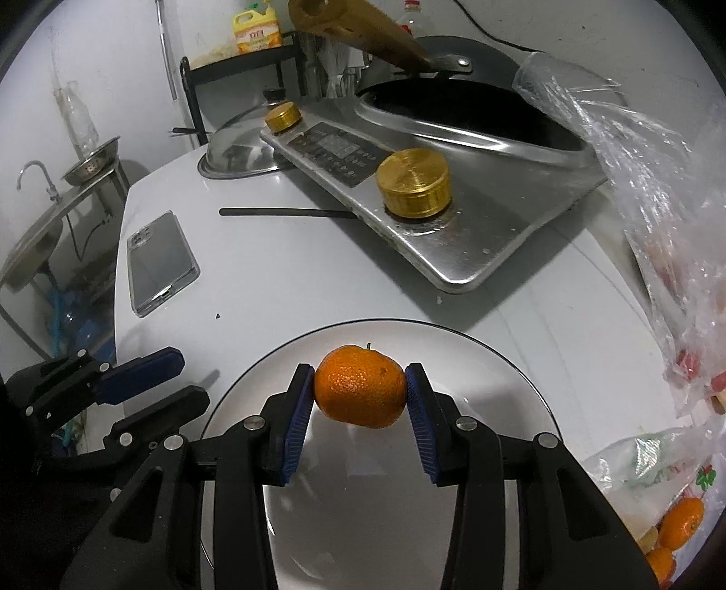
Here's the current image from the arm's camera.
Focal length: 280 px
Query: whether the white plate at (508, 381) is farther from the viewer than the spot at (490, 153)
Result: No.
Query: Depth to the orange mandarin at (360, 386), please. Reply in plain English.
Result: In camera coordinates, the orange mandarin at (360, 386) has a depth of 102 millimetres.
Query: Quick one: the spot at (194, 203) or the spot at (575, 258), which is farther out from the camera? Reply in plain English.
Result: Between the spot at (575, 258) and the spot at (194, 203), the greater distance from the camera belongs to the spot at (194, 203).
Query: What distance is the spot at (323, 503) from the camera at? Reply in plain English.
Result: The camera is separated from the spot at (323, 503) by 110 millimetres.
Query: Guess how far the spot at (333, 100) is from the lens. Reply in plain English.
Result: The spot at (333, 100) is at a depth of 296 millimetres.
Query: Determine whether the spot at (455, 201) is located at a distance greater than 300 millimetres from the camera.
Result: No.
